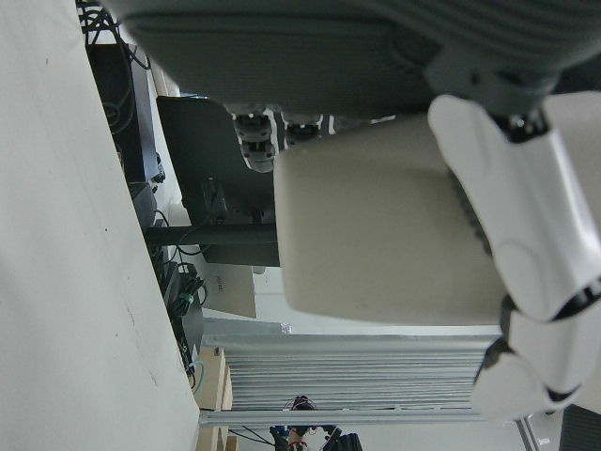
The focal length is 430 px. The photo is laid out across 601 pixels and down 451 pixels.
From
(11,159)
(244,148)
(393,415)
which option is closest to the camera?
(244,148)

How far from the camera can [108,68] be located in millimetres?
685

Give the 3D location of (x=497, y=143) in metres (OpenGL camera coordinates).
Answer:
(0.033, 0.014, -0.074)

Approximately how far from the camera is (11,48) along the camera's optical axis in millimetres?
384

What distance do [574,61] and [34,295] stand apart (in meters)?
0.481

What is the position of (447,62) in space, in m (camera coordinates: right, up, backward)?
(0.023, 0.026, -0.070)

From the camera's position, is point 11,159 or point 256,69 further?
point 11,159

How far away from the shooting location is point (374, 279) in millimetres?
113

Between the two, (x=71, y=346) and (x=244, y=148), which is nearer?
(x=244, y=148)

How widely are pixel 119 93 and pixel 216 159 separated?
213mm

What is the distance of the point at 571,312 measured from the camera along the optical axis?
0.077 metres

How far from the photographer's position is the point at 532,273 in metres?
0.077

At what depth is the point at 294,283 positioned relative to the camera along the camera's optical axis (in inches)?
4.77

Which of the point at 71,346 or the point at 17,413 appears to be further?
the point at 71,346

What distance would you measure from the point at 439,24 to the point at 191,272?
1171mm

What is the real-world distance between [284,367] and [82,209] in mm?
1544

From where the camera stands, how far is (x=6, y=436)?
0.383m

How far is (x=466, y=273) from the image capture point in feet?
0.355

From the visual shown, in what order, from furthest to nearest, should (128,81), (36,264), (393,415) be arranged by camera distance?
(393,415)
(128,81)
(36,264)

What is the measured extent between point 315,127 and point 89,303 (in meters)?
0.500

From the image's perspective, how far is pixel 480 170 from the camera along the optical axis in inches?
3.09

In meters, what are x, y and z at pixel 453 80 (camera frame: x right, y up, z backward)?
(0.026, 0.024, -0.074)

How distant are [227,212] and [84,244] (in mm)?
450
